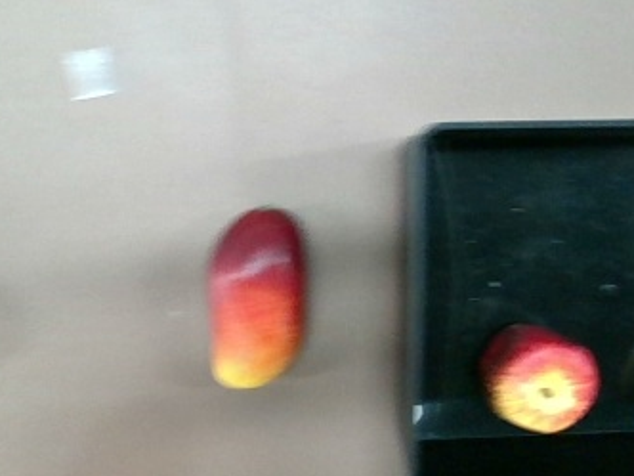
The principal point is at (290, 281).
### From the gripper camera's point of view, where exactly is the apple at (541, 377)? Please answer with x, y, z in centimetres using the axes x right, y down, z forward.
(16.1, 6.1, 47.3)

